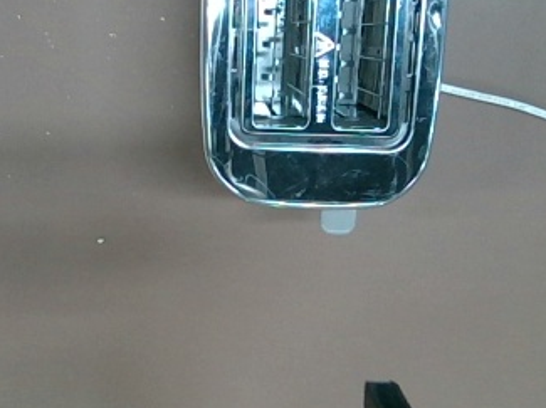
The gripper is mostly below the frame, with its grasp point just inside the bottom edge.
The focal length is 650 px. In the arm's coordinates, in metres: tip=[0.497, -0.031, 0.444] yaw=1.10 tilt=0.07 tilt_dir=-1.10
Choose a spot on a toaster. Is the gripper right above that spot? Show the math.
Toaster: at (330, 7)
Spot straight below the gripper: (218, 140)
Error right in the image ≈ 0.075 m
Error up in the image ≈ 0.110 m
Image right, in the arm's axes = (cos(yaw), sin(yaw)) = (cos(1.10), sin(1.10)) = (0.454, 0.891)
Image up, in the arm's axes = (-sin(yaw), cos(yaw)) = (-0.891, 0.454)
Move = error right × image right + error up × image up = 0.075 × (0.454, 0.891) + 0.110 × (-0.891, 0.454) = (-0.064, 0.117) m
Target = tip + move = (0.497, -0.031) + (-0.064, 0.117) = (0.433, 0.086) m
Length of the move = √((-0.064)² + 0.117²) = 0.133 m
Lined up (within 0.02 m)? 0.133 ≥ 0.02, so no
